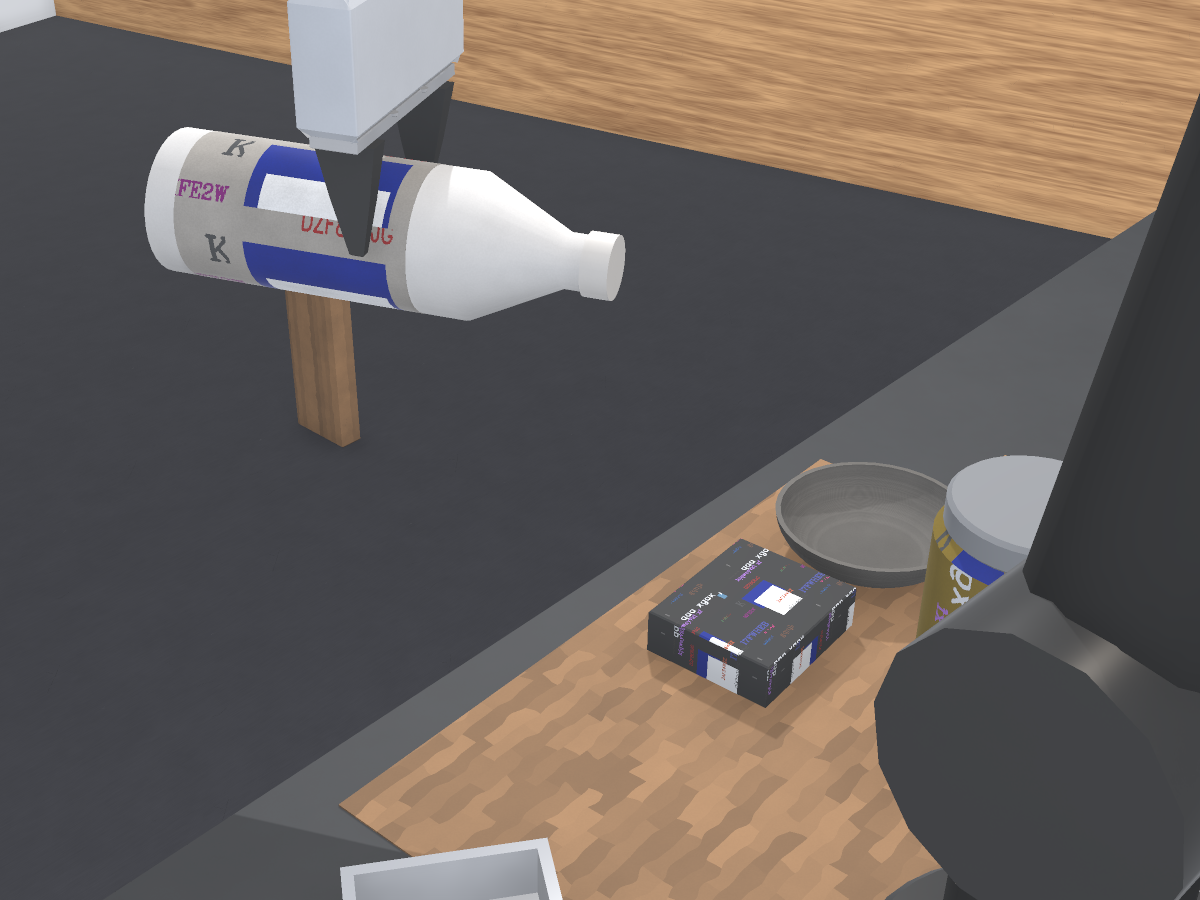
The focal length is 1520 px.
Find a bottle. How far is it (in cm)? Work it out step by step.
Pixel: (415, 238)
Edge pixels: (146, 190), (623, 270)
Span in the image = √((623 - 146)² + (270 - 190)²) = 484 px
Physical span ≈ 22.3 cm
Depth = focal length · physical span / span in the image = 1520 · 22.3 / 484 = 70.0 cm
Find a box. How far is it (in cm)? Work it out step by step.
Pixel: (751, 621)
Edge pixels: (682, 585), (821, 653)
Span in the image = √((821 - 682)² + (653 - 585)²) = 155 px
Physical span ≈ 8.1 cm
Depth = focal length · physical span / span in the image = 1520 · 8.1 / 155 = 79.4 cm
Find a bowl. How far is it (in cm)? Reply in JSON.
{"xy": [862, 521], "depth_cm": 90.8}
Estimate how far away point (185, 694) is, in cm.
194.6
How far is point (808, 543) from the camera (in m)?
0.88
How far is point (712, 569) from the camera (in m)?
0.83
